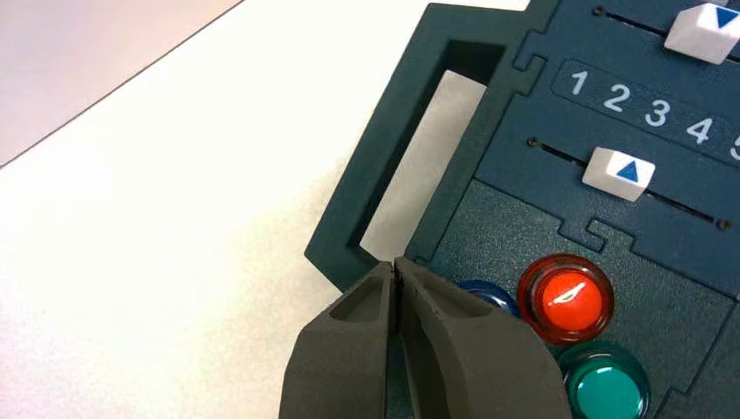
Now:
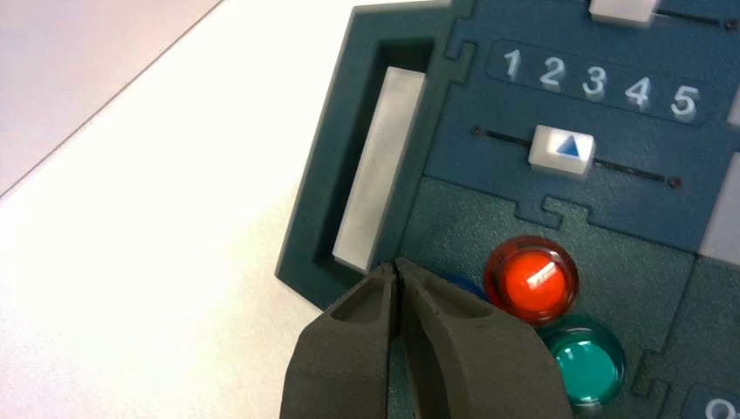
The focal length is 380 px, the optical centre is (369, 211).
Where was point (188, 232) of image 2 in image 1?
[191, 213]
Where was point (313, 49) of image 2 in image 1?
[330, 50]
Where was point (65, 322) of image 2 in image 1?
[56, 292]
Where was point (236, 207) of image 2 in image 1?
[240, 192]
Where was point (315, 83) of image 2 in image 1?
[328, 82]
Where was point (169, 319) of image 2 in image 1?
[162, 296]
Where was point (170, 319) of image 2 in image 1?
[162, 296]
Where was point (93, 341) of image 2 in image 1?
[82, 313]
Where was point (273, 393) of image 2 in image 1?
[257, 377]
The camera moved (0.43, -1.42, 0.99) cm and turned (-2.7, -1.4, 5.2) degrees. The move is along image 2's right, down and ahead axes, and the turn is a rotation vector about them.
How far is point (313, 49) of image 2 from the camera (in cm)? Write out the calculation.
Same point in image 1: (330, 50)
Lens distortion: small
With the camera's turn undone = (330, 50) rotated by (2.7, 1.4, -5.2) degrees = (323, 33)
Parallax in y = 33 - 49 = -16 px
Pixels from centre = 33 - 211 = -178 px
Depth = (focal length * move down - pixels from centre * move ahead) / parallax = (380 * (-1.42) - (-178) * 0.99) / (-16) = (-539.6 - (-176.22)) / (-16) = -363.38 / (-16) = 22.7 cm
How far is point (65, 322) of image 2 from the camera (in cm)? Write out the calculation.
Same point in image 1: (56, 292)
Lens distortion: small
With the camera's turn undone = (56, 292) rotated by (2.7, 1.4, -5.2) degrees = (82, 299)
Parallax in y = 299 - 322 = -23 px
Pixels from centre = 299 - 211 = 88 px
Depth = (focal length * move down - pixels from centre * move ahead) / parallax = (380 * (-1.42) - 88 * 0.99) / (-23) = (-539.6 - 87.12) / (-23) = -626.72 / (-23) = 27.2 cm
